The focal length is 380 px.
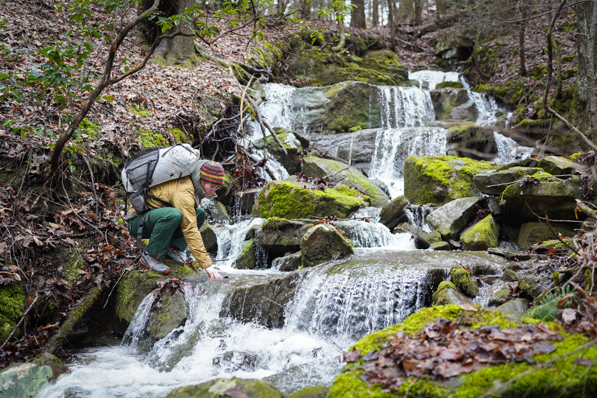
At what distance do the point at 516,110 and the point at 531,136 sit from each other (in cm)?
195

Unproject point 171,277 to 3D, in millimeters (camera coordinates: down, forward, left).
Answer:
(1016, 4867, 1648)

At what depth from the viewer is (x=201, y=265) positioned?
4234 millimetres

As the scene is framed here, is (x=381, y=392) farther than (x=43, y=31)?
No

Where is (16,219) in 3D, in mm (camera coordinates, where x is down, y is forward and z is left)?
(247, 4598, 3458)

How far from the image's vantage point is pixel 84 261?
491 centimetres

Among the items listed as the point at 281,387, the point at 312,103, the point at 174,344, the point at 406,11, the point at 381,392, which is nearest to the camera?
the point at 381,392

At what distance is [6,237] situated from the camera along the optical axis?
4.37 metres

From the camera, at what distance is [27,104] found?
5371mm

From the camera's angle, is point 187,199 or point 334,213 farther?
point 334,213

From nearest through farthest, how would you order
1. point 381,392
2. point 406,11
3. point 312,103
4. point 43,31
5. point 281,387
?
point 381,392, point 281,387, point 43,31, point 312,103, point 406,11

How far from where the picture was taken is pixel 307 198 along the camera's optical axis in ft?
24.3

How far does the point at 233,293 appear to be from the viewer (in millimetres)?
4645

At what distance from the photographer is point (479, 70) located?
17172mm

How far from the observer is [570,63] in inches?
497

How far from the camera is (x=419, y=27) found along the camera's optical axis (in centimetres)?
2483

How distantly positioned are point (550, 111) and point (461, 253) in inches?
90.5

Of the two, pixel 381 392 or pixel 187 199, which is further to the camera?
pixel 187 199

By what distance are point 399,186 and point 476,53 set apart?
10.6 m

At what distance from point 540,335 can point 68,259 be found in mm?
5088

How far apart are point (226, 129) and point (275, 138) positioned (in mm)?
1571

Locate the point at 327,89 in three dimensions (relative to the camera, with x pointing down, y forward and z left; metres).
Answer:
(-4.39, 15.11, -1.17)

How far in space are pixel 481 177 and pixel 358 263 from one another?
158 inches
